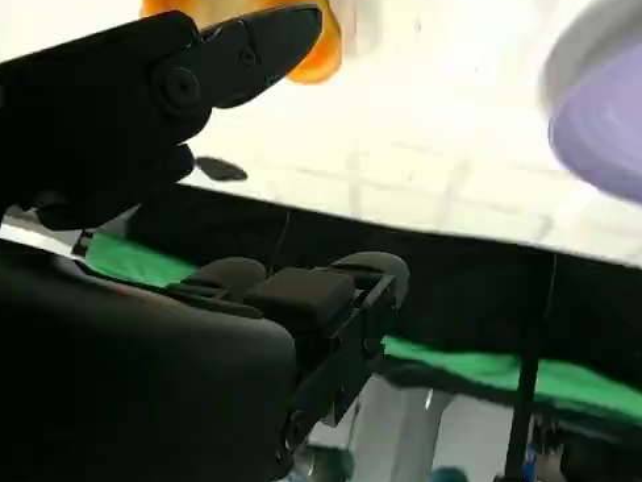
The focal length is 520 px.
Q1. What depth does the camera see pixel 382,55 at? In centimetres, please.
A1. It's 27.3 cm away.

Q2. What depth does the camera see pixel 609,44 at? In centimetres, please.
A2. It's 22.8 cm away.

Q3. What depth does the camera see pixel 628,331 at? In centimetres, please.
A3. It's 81.6 cm away.

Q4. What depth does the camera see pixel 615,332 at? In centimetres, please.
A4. It's 81.6 cm away.

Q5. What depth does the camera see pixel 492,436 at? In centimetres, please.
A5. It's 136.5 cm away.

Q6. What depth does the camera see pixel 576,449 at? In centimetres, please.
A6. It's 306.9 cm away.

